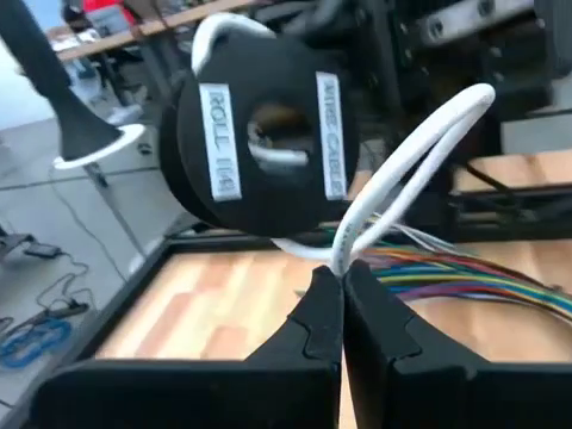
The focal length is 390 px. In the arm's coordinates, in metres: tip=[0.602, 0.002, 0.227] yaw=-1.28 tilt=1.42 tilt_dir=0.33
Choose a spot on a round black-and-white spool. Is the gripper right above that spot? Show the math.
Round black-and-white spool: pixel (263, 136)
Where the gripper would land: below the image
Error right in the image: about -0.017 m
Error up in the image: about 0.047 m
Image right, in the arm's axes = (cos(yaw), sin(yaw)) = (cos(-1.28), sin(-1.28)) = (0.287, -0.958)
Image up, in the arm's axes = (-sin(yaw), cos(yaw)) = (0.958, 0.287)
Move = error right * image right + error up * image up = -0.017 * (0.287, -0.958) + 0.047 * (0.958, 0.287) = (0.040, 0.030) m
Goal = tip + move = (0.602, 0.002) + (0.040, 0.030) = (0.642, 0.032) m
Distance to move = sqrt(0.040^2 + 0.030^2) = 0.050 m
Lined up (within 0.02 m)? 0.050 >= 0.02, so no
